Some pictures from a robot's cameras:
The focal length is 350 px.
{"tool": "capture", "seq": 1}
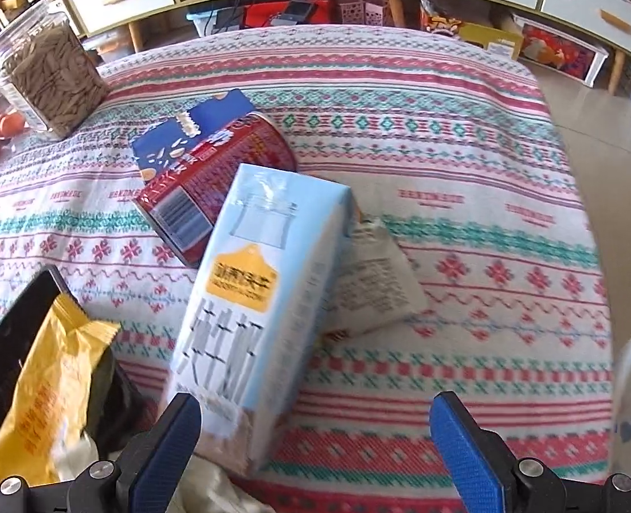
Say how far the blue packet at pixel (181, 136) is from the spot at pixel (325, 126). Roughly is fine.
Close to 100 mm.
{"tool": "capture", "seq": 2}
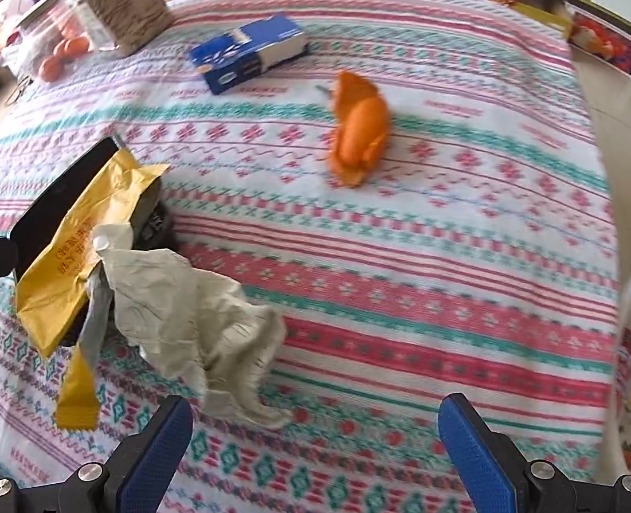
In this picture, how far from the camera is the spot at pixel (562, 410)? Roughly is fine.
About 134 mm from the camera.
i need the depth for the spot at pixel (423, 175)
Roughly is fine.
Close to 196 mm.
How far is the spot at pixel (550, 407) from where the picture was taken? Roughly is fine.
136 mm, roughly.
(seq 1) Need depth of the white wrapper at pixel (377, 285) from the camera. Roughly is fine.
I'd estimate 162 mm.
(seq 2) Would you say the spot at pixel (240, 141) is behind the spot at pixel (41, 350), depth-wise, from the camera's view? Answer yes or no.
Yes.
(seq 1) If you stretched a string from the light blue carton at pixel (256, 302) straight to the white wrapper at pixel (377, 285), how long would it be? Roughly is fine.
64 mm or so.
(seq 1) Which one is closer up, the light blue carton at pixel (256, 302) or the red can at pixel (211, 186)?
Should be the light blue carton.
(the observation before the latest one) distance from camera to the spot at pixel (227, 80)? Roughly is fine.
It's about 288 mm away.
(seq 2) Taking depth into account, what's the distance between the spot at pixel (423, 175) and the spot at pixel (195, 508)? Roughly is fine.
Looks like 217 mm.
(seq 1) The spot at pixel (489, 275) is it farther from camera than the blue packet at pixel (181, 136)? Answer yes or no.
No.
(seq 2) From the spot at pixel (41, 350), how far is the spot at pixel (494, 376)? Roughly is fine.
Straight line: 209 mm.
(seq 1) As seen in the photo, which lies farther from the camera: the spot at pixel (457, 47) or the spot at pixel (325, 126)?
The spot at pixel (457, 47) is the farther one.
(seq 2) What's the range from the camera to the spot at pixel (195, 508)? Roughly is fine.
Its depth is about 131 mm.
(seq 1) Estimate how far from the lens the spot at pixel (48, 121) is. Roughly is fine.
It's about 262 mm away.
